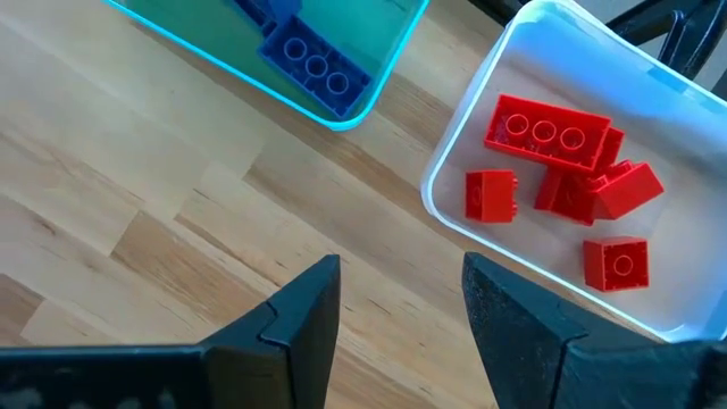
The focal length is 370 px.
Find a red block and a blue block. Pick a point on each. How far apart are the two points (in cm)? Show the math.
Red block: at (615, 255), depth ~ 24.5 cm
Blue block: at (297, 50), depth ~ 22.4 cm
Difference across the image ~ 24.5 cm
Depth difference = 24.5 - 22.4 = 2.1 cm
Total distance = sqrt(difference across the image**2 + depth difference**2) = sqrt(24.5**2 + 2.1**2) = 24.6 cm
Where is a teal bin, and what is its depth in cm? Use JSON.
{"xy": [365, 27], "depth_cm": 24.5}
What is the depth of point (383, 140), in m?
0.25
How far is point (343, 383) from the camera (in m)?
0.26
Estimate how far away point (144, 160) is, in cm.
24.1
